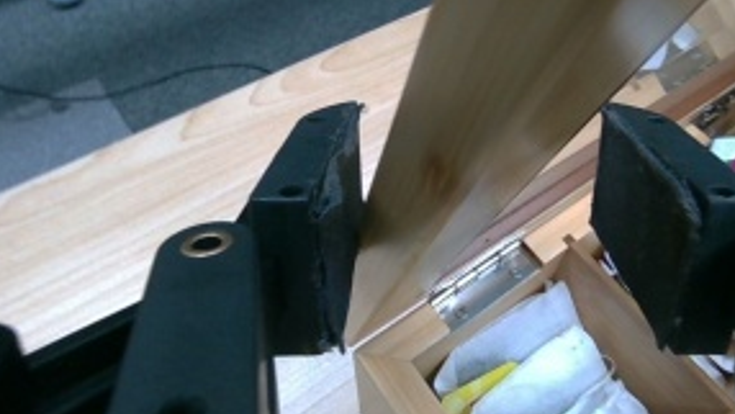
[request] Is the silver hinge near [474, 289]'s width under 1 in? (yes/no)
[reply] Yes.
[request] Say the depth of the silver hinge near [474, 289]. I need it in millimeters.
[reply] Approximately 179 mm.
